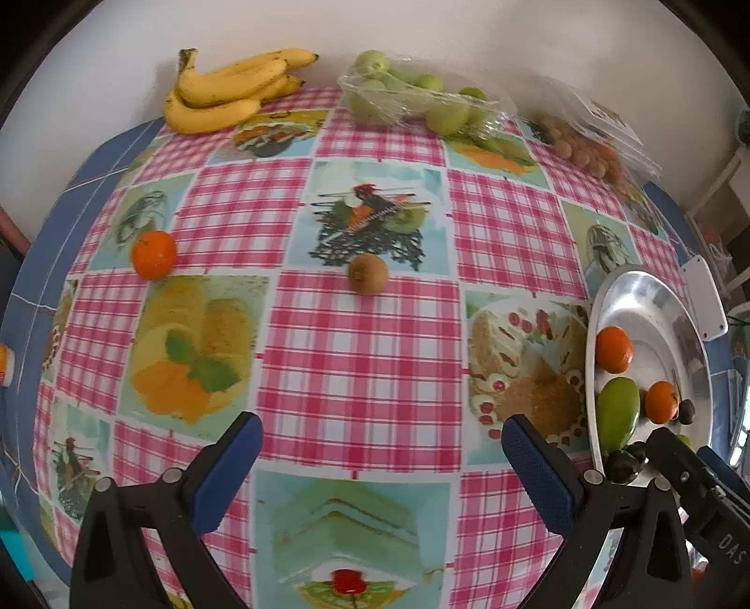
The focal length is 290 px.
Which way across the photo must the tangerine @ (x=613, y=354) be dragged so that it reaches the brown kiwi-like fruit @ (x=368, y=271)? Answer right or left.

left

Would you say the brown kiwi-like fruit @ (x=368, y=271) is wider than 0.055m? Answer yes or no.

No.

